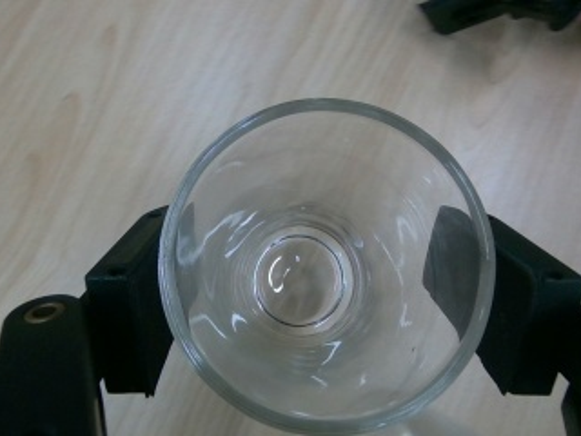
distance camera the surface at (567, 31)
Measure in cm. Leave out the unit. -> 23.8
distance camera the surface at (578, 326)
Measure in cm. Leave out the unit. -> 7.2
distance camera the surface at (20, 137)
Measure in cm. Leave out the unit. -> 22.6
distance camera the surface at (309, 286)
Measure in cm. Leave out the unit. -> 17.4
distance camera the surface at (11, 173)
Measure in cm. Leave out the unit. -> 22.1
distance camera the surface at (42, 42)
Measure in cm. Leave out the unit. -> 23.8
